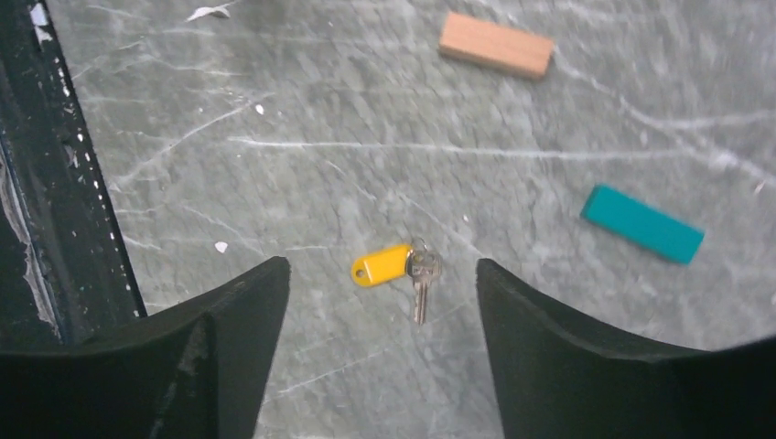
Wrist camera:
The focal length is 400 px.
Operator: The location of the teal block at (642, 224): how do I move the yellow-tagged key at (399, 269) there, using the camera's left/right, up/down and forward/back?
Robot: 16.3 cm right, 3.2 cm up, 2.0 cm back
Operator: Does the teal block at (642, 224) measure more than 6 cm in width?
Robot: no
